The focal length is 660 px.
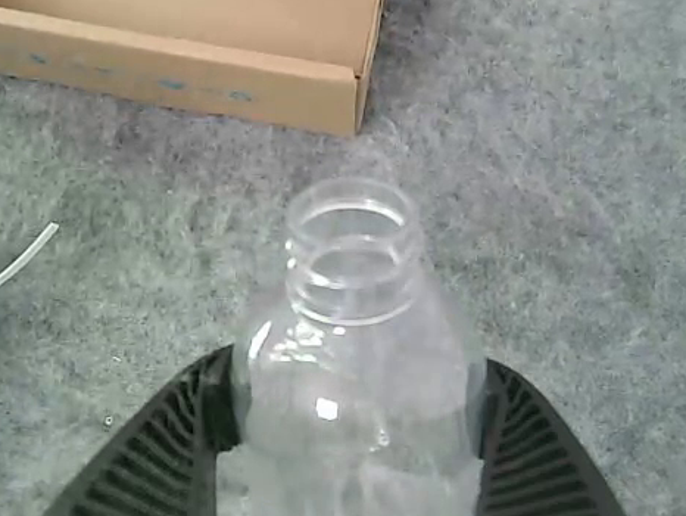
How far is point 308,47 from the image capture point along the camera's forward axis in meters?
0.261

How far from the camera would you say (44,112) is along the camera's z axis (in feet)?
0.838

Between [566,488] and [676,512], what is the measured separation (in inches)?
7.01

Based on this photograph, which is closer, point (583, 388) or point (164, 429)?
point (164, 429)

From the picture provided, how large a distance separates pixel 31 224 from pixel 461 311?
162mm

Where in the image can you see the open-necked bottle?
[354, 341]

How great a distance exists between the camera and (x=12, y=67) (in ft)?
0.803

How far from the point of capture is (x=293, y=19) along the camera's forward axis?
263mm

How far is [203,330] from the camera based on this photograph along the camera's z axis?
0.797ft

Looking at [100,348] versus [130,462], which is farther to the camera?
[100,348]

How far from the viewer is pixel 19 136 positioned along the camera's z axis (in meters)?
0.254

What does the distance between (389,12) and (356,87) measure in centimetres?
7.5

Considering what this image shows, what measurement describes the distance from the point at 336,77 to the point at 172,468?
5.24 inches

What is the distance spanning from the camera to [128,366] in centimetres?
24.1

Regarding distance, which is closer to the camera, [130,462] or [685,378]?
[130,462]

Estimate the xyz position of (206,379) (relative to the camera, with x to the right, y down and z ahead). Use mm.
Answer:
(-25, 22, 122)

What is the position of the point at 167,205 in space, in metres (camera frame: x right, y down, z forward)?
(-0.065, -0.019, 0.250)

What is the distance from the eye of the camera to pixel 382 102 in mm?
256
